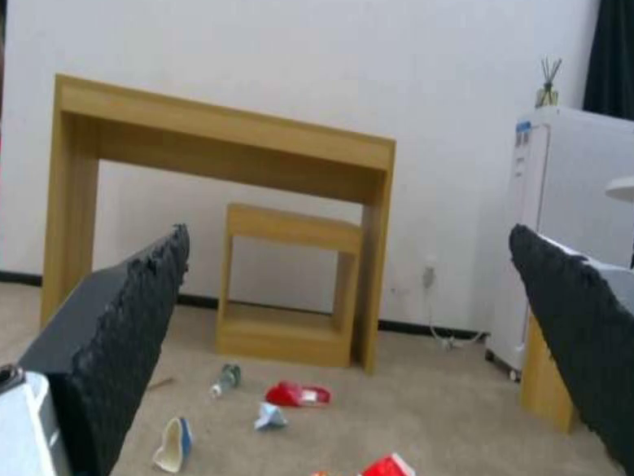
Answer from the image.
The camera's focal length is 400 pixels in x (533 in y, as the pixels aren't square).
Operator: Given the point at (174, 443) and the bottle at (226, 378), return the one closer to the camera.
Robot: the point at (174, 443)
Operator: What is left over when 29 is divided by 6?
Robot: Five
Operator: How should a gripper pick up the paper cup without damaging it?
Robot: Gently, with a light squeeze
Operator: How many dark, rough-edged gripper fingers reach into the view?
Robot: Two
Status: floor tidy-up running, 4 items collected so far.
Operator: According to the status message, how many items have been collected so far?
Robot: The status message says 4 items have been collected.
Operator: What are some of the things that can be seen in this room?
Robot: Wooden furniture, a white appliance, a bottle, a paper cup and litter
